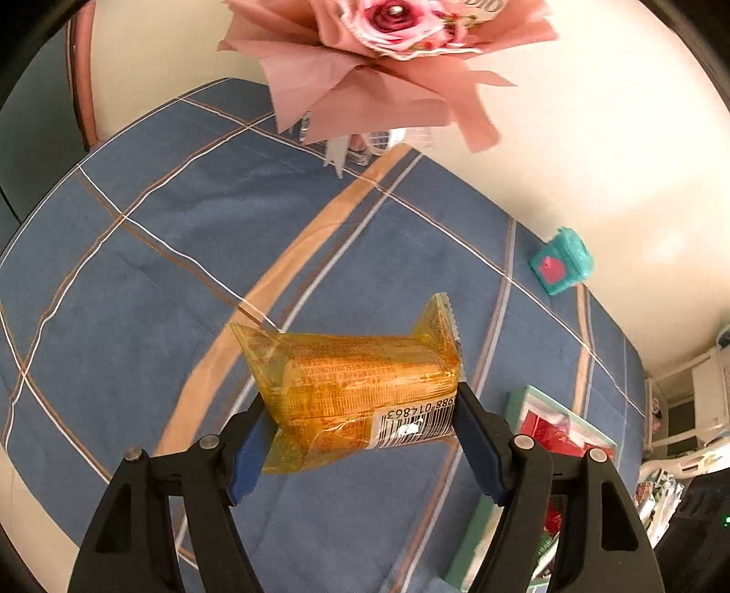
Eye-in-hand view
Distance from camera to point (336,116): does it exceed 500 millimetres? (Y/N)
N
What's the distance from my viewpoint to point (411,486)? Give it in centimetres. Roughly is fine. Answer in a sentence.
The camera sees point (411,486) at a depth of 21 centimetres.
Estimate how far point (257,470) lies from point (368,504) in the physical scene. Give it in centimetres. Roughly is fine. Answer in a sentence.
Point (368,504) and point (257,470) sit about 16 centimetres from each other.
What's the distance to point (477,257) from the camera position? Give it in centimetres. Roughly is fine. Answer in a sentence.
In this image, the depth of point (477,257) is roughly 34 centimetres.
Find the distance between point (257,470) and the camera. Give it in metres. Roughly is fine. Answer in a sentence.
Seen from the camera, point (257,470) lies at a depth of 0.08 metres.
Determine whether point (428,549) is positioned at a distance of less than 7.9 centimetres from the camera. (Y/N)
N
